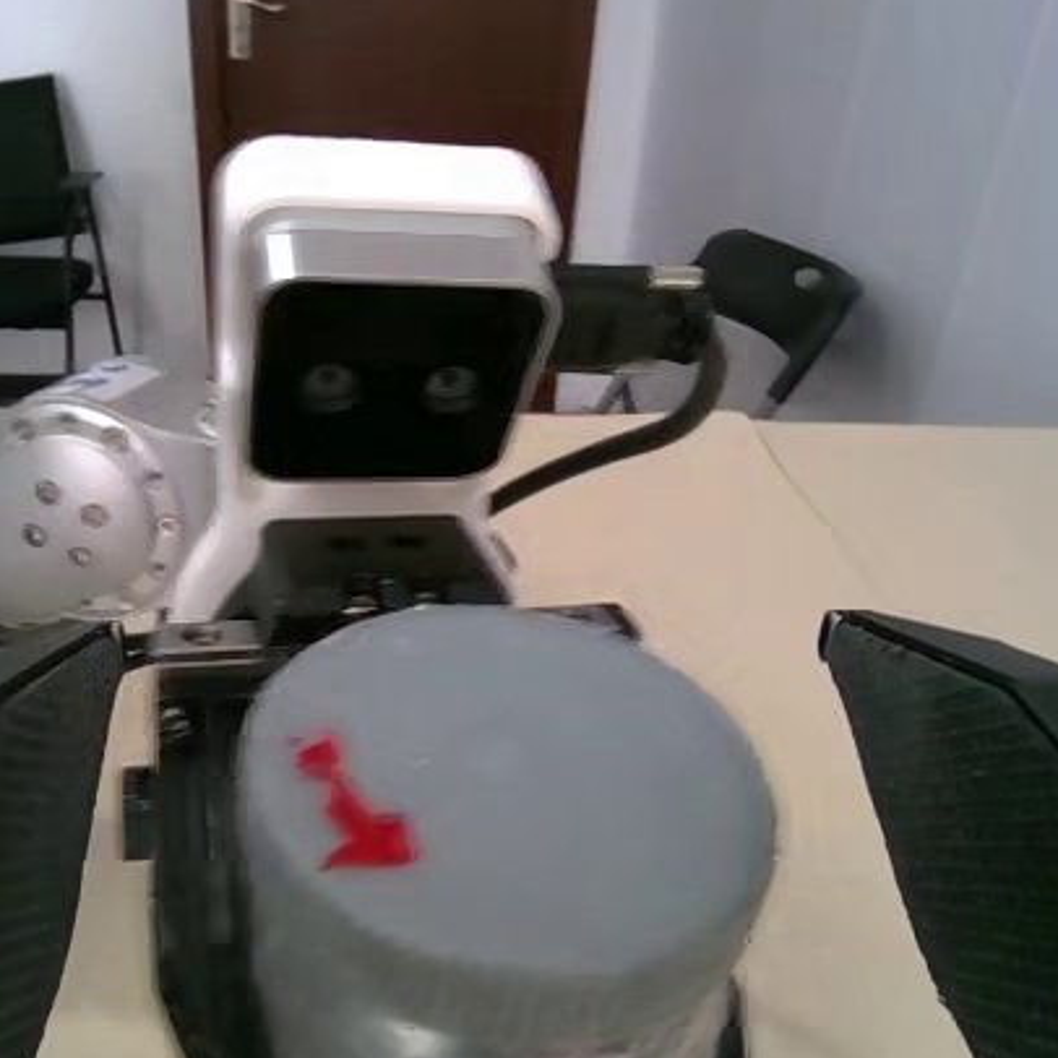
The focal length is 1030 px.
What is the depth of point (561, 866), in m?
0.076
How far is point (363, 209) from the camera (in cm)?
13.7
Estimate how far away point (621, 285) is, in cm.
16.3
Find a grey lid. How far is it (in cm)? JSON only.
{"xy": [579, 790], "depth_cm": 8.2}
